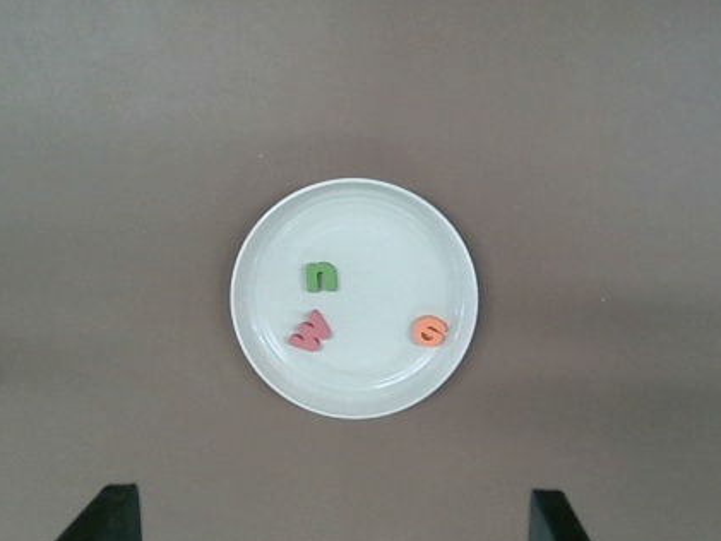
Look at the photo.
[request] At what distance from the camera does the spot at (184, 21) appear (mm)?
[reply] ~524 millimeters
[request] What is the distance between the camera and the spot at (706, 197) (mm)?
[reply] ~528 millimeters
[request] what depth is the spot at (230, 377) at
Measure in mm.
[reply] ~578 millimeters
[request] What distance is the spot at (225, 321) from the camera at (mm)?
[reply] ~569 millimeters
